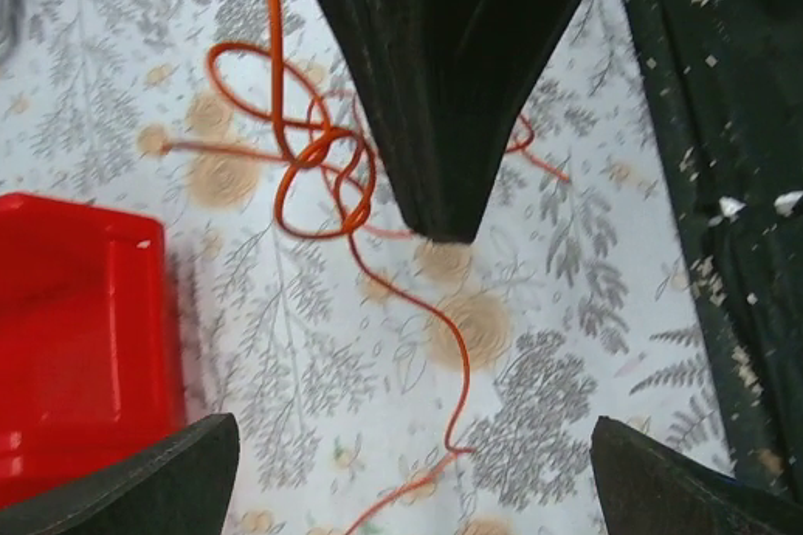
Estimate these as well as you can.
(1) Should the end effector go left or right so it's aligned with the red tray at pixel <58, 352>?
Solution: With respect to the fingers, the red tray at pixel <58, 352> is located on the left.
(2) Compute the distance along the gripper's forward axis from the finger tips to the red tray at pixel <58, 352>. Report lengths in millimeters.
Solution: To be level with the red tray at pixel <58, 352>, the gripper must still advance 140 mm.
